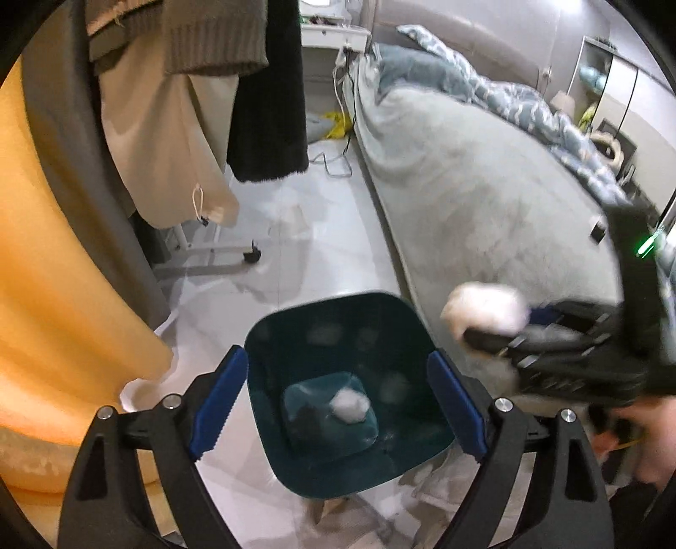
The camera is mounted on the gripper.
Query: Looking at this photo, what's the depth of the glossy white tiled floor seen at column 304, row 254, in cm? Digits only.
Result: 74.7
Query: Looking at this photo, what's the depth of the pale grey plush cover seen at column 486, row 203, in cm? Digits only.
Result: 35.5
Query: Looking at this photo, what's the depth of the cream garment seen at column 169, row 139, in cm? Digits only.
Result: 26.0
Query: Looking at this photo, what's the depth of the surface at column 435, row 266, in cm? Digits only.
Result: 47.9
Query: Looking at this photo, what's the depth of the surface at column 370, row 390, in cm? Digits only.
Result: 49.6
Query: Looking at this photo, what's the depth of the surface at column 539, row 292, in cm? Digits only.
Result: 24.8
